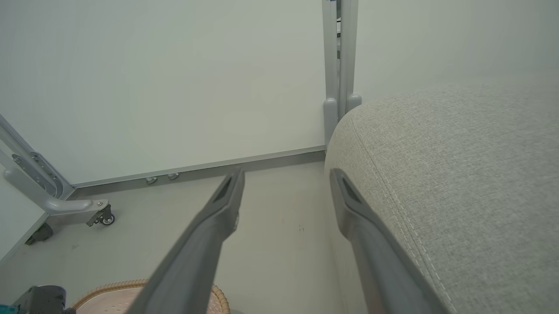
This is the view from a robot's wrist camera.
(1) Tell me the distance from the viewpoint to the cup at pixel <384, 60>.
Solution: Cup not visible.
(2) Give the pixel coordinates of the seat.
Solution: <458, 174>
